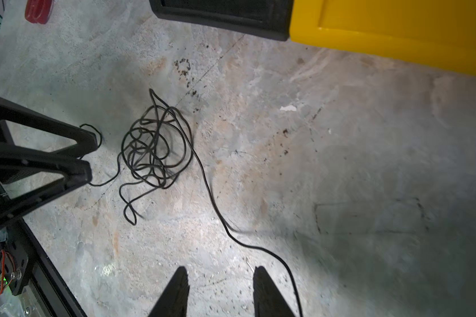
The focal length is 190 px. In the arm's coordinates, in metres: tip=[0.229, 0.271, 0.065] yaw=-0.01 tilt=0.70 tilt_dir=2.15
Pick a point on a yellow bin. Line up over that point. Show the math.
Yellow bin: at (430, 32)
Where the gripper would land: (249, 244)
Error right in the image ≈ 0.093 m
Error up in the image ≈ 0.103 m
Image right, in the arm's axes = (cos(yaw), sin(yaw)) = (cos(-0.01), sin(-0.01)) = (1.000, -0.010)
Image up, in the arm's axes = (-sin(yaw), cos(yaw)) = (0.010, 1.000)
Move = error right × image right + error up × image up = 0.093 × (1.000, -0.010) + 0.103 × (0.010, 1.000) = (0.094, 0.102) m
New position = tip + move = (0.229, 0.271) + (0.094, 0.102) = (0.323, 0.373) m
Length of the move = √(0.094² + 0.102²) = 0.139 m
Already lined up (within 0.02 m)? 0.139 ≥ 0.02, so no
